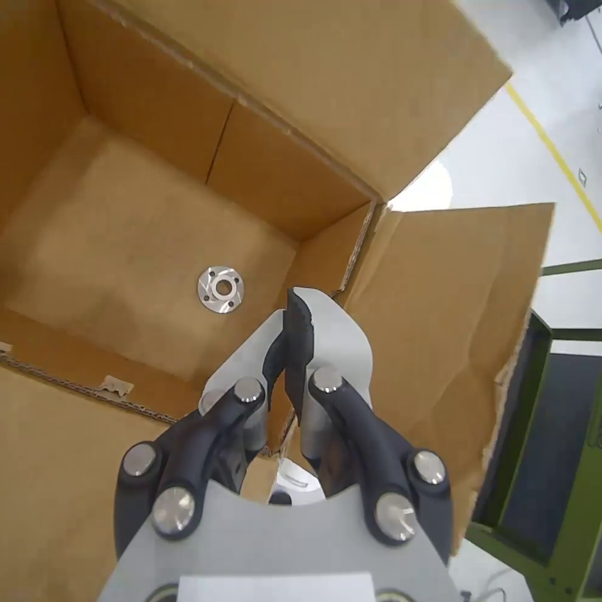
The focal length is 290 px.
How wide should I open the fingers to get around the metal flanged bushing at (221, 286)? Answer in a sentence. The real width of the metal flanged bushing at (221, 286) is roughly 5.3 cm.
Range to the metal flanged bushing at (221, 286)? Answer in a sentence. The scene depth at the metal flanged bushing at (221, 286) is 35.1 cm.
